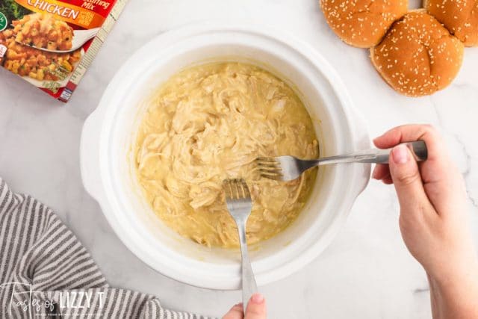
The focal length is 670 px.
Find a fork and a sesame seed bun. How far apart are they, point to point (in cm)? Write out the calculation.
Fork: at (300, 166), depth ≈ 77.4 cm
Sesame seed bun: at (417, 55), depth ≈ 86.1 cm
Gap in the image plane ≈ 21.2 cm
Depth gap = 86.1 − 77.4 = 8.7 cm
Total distance = √(gap in the image plane² + depth gap²) = √(21.2² + 8.7²) = 22.9 cm
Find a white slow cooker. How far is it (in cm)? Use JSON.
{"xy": [125, 119], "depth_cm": 77.4}
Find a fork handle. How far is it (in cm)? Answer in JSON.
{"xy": [376, 155], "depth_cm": 69.7}
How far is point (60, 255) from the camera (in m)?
0.867
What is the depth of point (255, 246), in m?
0.808
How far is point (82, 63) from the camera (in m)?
0.854
